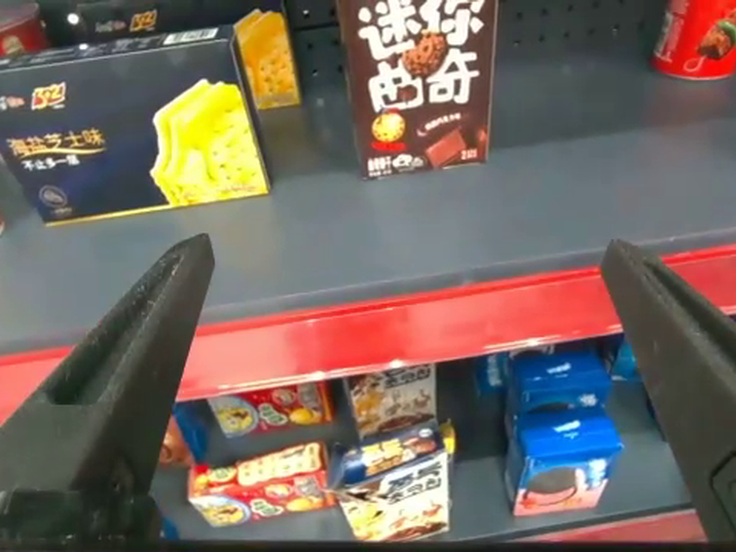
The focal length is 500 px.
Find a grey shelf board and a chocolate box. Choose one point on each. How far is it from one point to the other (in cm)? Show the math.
Grey shelf board: at (638, 158), depth ≈ 34.6 cm
Chocolate box: at (417, 40), depth ≈ 29.3 cm
Offset in the image plane ≈ 16.8 cm
Depth offset = 34.6 - 29.3 = 5.3 cm
Straight-line distance = √(offset in the image plane² + depth offset²) = √(16.8² + 5.3²) = 17.6 cm
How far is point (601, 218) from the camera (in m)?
0.303
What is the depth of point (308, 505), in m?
0.566
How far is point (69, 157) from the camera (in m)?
0.313
